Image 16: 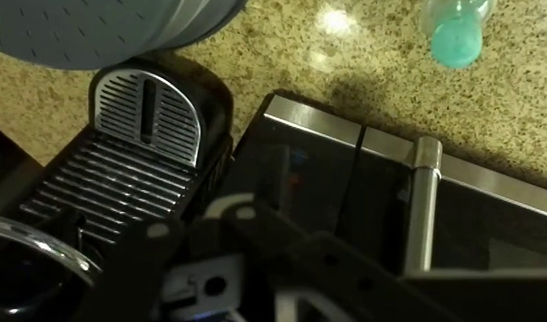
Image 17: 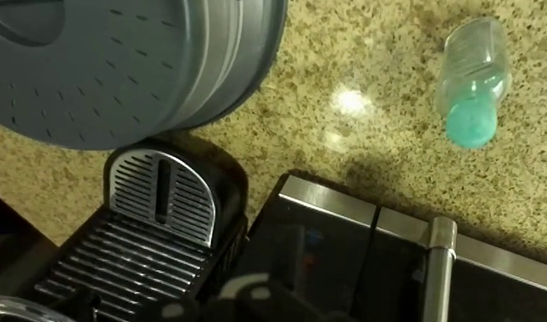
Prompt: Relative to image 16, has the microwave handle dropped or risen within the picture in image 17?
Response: dropped

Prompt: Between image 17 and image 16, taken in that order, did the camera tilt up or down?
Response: down

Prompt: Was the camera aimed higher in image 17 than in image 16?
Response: yes

